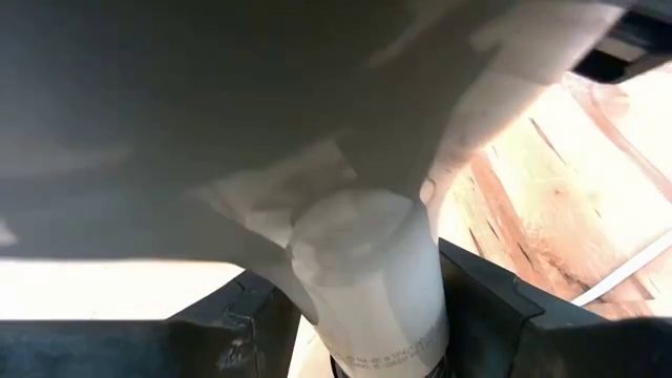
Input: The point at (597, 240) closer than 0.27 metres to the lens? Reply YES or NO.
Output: YES.
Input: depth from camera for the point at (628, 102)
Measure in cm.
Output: Maybe 26.7 centimetres.
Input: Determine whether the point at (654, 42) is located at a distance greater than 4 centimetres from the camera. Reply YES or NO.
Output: YES.
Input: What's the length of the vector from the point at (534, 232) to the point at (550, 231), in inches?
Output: The distance is about 0.3 inches.
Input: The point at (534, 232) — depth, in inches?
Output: Somewhere near 7.8 inches.
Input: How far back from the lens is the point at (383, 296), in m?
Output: Close to 0.066 metres.
